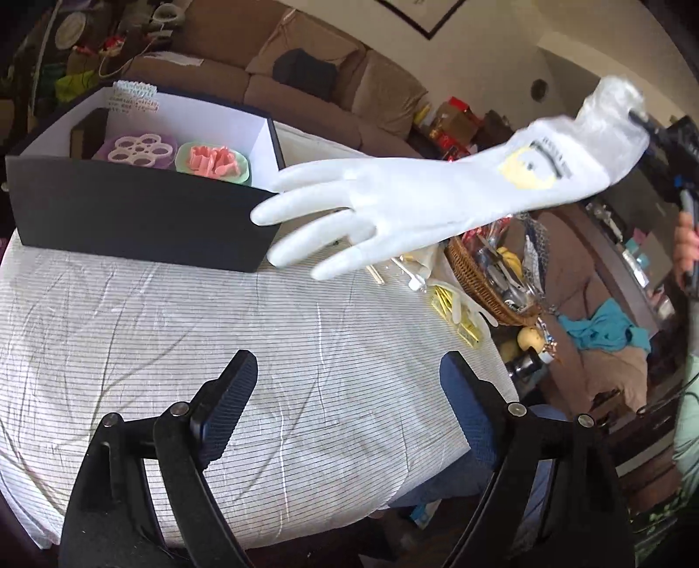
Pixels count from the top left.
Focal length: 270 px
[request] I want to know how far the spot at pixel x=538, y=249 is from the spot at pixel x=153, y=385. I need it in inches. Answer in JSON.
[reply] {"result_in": 71.2}
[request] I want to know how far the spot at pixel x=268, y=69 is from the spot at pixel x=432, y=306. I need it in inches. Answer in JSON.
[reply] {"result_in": 59.0}
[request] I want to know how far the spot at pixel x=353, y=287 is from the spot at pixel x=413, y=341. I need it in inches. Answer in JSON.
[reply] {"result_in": 4.9}
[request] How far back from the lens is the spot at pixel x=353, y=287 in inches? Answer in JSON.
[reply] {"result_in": 16.1}
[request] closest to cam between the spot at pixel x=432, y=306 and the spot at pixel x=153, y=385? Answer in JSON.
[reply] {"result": "spot at pixel x=153, y=385"}
